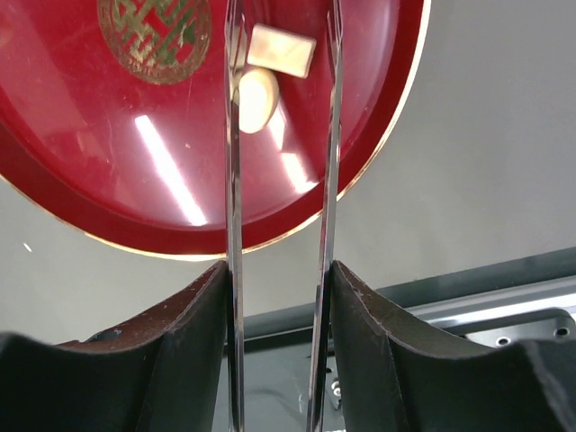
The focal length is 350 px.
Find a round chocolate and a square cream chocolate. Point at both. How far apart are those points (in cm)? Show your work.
Round chocolate: at (256, 99), depth ≈ 21.0 cm
Square cream chocolate: at (281, 49), depth ≈ 19.4 cm
Offset across the image ≈ 2.7 cm
Depth offset = 21.0 - 19.4 = 1.6 cm
Total distance = √(offset across the image² + depth offset²) = √(2.7² + 1.6²) = 3.1 cm
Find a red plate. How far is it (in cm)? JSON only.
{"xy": [108, 180], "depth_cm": 25.9}
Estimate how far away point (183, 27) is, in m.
0.207
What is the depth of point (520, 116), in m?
0.208
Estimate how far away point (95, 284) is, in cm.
31.3
